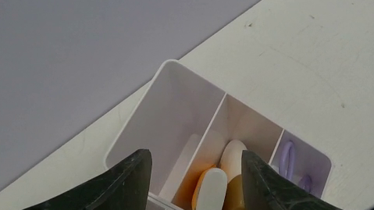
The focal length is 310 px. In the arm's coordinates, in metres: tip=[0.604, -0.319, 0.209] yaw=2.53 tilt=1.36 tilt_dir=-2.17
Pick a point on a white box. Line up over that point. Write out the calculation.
White box: at (176, 101)
Where the gripper would land: (202, 179)
Gap right in the image ≈ -0.028 m
Gap up in the image ≈ 0.082 m
Image right, in the arm's axes = (cos(yaw), sin(yaw)) = (cos(2.53), sin(2.53)) = (-0.819, 0.574)
Image up, in the arm's axes = (-sin(yaw), cos(yaw)) = (-0.574, -0.819)
Move = gap right * image right + gap up * image up = -0.028 * (-0.819, 0.574) + 0.082 * (-0.574, -0.819) = (-0.024, -0.083) m
Goal = tip + move = (0.604, -0.319) + (-0.024, -0.083) = (0.580, -0.402) m
Distance to move = sqrt((-0.024)^2 + (-0.083)^2) = 0.086 m
Lined up before moving (within 0.02 m)? 0.086 >= 0.02, so no
